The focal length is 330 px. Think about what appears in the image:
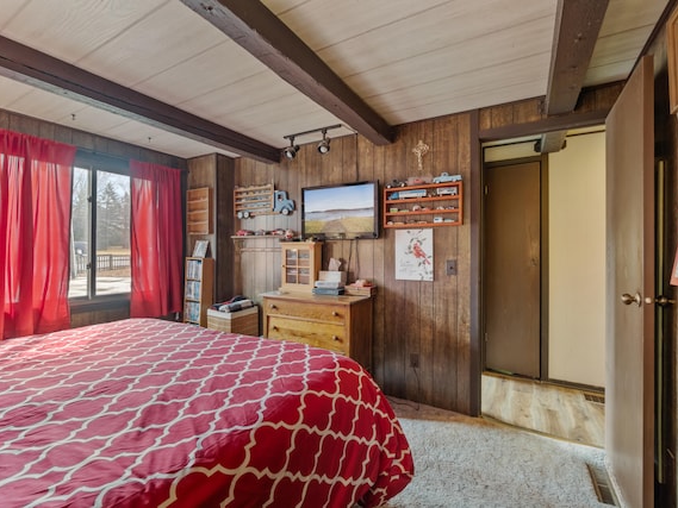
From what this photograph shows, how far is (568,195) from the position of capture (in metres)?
3.09

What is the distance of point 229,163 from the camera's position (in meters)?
3.67

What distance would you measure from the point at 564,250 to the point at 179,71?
3.42m

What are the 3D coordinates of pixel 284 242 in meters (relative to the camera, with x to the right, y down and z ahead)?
(-0.55, -0.12, 3.25)

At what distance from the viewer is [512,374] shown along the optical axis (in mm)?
3346

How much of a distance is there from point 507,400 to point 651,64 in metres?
2.49

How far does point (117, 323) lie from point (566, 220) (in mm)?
3772

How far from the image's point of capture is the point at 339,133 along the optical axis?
2.99 metres

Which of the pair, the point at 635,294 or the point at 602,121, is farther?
the point at 602,121

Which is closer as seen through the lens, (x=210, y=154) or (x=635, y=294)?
(x=635, y=294)

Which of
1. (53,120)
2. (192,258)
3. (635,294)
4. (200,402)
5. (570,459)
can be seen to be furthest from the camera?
(192,258)

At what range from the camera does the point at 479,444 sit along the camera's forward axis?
2.15 metres

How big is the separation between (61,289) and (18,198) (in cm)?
78

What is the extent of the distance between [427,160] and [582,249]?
1.69m

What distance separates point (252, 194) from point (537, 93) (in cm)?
268

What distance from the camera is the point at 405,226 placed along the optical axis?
2.75 meters

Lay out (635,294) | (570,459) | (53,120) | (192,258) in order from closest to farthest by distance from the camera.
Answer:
(635,294), (570,459), (53,120), (192,258)

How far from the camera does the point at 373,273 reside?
2.91 m

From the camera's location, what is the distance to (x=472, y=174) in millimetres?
2526

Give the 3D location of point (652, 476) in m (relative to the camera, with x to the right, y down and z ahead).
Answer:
(1.21, 0.86, 1.31)

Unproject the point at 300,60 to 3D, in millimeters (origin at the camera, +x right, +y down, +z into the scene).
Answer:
(-191, -960, 1621)

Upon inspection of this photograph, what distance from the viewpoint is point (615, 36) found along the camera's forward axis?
1.67 metres

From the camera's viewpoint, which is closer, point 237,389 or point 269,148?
point 237,389
